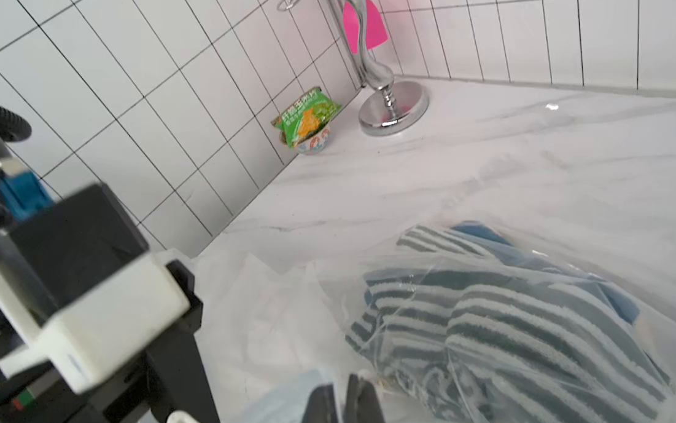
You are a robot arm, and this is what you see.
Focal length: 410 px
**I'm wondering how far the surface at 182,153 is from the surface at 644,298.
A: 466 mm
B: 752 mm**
B

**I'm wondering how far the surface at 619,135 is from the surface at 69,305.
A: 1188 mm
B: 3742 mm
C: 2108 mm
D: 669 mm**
D

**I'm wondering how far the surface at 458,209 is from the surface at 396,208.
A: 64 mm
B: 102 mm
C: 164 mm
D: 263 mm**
B

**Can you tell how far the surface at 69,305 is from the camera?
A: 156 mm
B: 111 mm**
B

